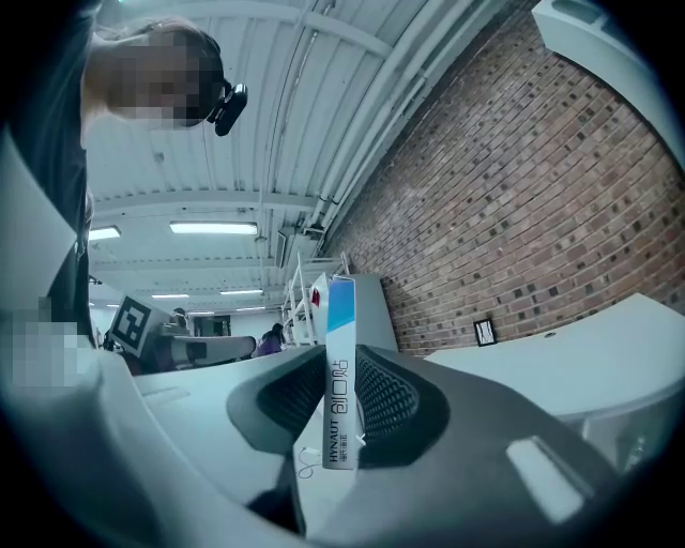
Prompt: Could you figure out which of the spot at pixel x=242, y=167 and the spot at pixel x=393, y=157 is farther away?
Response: the spot at pixel x=242, y=167

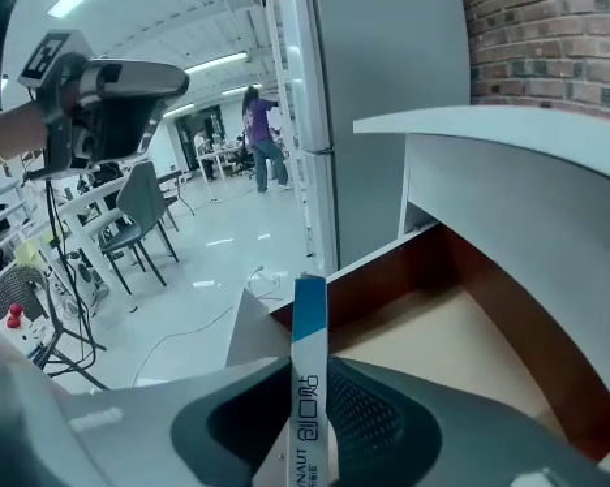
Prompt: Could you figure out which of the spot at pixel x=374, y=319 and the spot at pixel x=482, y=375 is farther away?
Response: the spot at pixel x=374, y=319

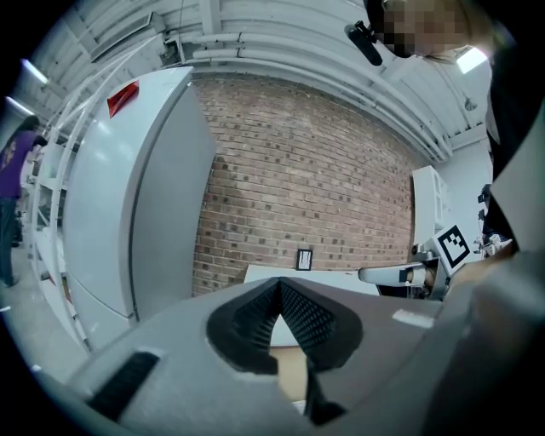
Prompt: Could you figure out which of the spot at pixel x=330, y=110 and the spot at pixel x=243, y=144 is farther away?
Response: the spot at pixel x=330, y=110

